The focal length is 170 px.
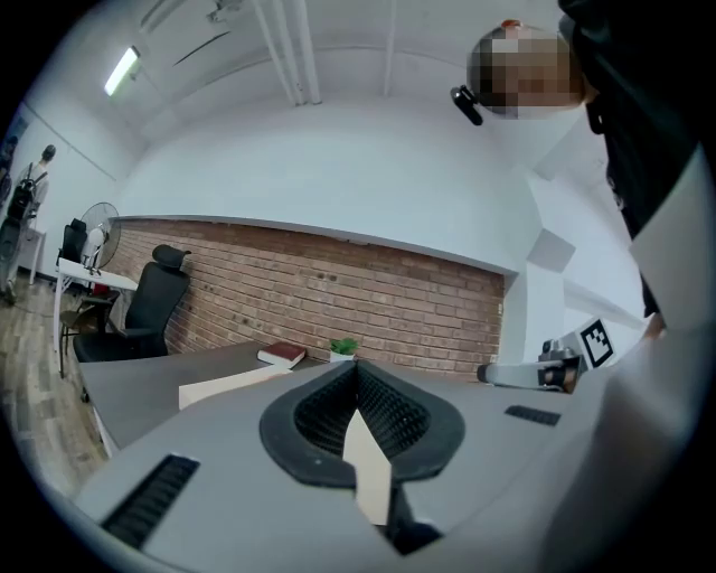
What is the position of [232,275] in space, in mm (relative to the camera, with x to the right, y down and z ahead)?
(-814, -45, 944)

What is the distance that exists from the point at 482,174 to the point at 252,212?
62.37 inches

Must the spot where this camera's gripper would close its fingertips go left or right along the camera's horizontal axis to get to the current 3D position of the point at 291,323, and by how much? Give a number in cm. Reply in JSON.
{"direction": "left", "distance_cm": 37.5}

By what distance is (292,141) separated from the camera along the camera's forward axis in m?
1.00

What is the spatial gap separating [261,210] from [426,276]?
41.29 inches

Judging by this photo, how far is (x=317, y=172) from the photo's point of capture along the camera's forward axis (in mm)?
928

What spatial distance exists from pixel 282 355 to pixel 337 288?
1.446 ft

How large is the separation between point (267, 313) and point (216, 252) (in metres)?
0.63

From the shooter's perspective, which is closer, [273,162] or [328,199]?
[328,199]

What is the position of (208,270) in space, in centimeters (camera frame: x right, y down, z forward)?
(-104.7, -8.8, 95.5)

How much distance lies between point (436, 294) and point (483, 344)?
0.43 meters

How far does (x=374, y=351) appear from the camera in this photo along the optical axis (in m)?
0.85

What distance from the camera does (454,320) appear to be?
2.865 ft

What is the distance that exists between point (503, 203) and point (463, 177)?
0.34 m

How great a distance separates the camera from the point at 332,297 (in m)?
0.91

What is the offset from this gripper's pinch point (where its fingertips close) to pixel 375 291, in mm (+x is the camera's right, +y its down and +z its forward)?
(87, -6, 805)

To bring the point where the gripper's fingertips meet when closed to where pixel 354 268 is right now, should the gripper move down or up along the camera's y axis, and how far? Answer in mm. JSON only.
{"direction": "up", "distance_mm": 137}

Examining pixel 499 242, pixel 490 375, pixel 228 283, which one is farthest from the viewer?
pixel 228 283

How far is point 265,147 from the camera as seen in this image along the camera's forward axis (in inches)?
39.55

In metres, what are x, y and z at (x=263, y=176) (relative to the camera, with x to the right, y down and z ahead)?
(-0.636, -0.720, 0.938)

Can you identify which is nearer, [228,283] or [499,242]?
[499,242]

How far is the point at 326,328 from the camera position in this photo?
87.6cm

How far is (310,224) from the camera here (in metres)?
0.85

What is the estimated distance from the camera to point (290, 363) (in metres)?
0.63

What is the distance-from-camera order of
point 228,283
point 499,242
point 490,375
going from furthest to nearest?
point 228,283 → point 499,242 → point 490,375

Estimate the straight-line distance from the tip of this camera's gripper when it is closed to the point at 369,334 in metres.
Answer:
0.79
